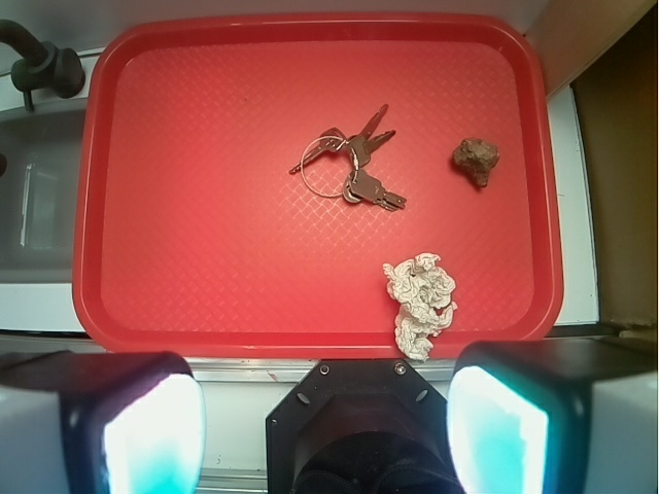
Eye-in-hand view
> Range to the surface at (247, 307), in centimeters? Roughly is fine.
Its depth is about 29 centimeters.
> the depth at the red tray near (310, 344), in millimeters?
270 millimeters.
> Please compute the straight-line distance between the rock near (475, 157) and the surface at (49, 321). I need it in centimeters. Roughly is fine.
I'd say 41 centimeters.
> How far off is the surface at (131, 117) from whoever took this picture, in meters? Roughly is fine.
The depth is 0.31 meters.
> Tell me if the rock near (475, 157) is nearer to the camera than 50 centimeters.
yes
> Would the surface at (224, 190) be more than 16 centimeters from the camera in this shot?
yes
